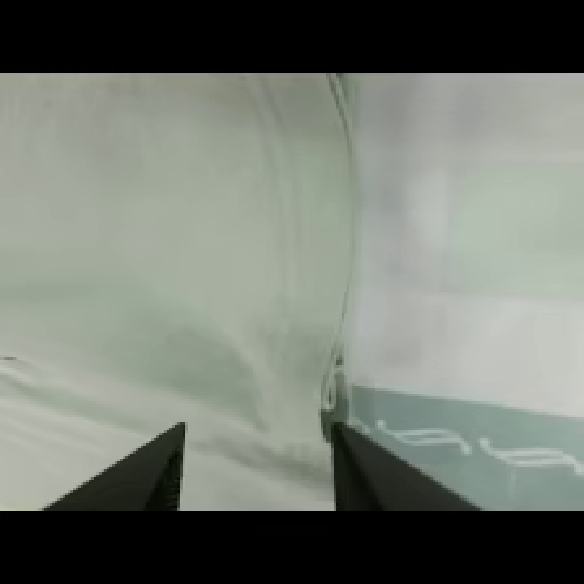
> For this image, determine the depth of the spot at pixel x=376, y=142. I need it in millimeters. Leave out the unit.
166
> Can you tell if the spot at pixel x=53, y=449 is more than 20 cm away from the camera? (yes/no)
yes
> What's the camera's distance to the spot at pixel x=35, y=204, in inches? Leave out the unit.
9.1
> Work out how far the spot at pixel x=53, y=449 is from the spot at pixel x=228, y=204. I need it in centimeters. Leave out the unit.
20.2
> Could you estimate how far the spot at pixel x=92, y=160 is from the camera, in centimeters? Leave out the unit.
20.9
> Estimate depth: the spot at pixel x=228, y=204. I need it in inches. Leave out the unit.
7.8
